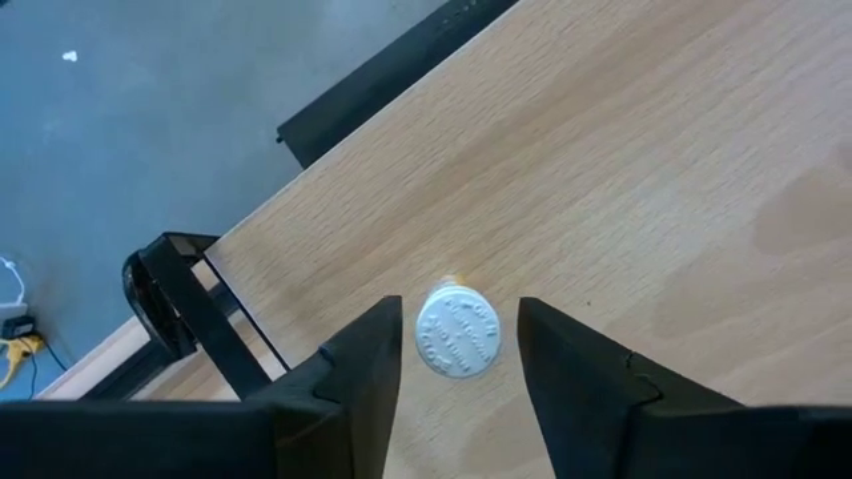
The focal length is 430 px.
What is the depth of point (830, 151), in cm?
15.4
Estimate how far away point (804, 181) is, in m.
0.154
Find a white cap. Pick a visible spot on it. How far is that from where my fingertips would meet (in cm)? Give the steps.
Where the fingertips would meet: at (469, 318), depth ≈ 11.0 cm
White cap: at (457, 330), depth ≈ 8.9 cm
Forward = object depth - fingertip depth = 8.9 - 11.0 = -2.1 cm
Right of the fingertips ≈ -0.4 cm
Down from the fingertips ≈ -0.1 cm
Straight-line distance = √(forward² + right² + down²) = √((-2.1)² + (-0.4)² + (-0.1)²) = 2.1 cm
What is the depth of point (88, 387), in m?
0.306
